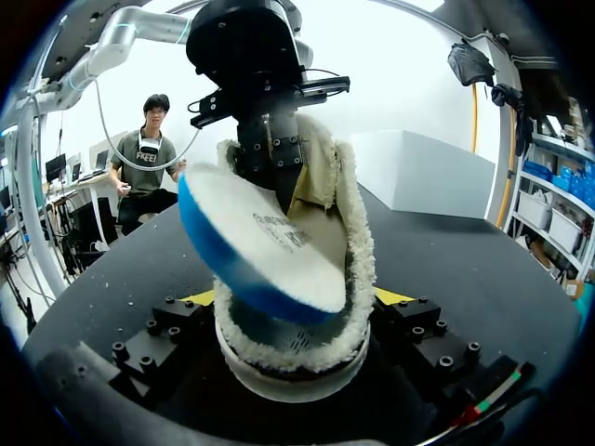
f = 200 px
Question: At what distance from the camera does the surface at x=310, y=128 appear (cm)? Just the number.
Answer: 12.8

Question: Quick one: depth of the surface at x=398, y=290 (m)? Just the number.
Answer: 0.135

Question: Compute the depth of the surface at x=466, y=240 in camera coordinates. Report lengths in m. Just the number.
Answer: 0.215

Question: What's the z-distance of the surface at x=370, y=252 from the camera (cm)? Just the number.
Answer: 8.8

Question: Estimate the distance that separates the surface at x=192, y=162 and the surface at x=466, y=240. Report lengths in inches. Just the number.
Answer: 71.1

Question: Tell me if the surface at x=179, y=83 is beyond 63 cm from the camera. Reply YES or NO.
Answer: YES

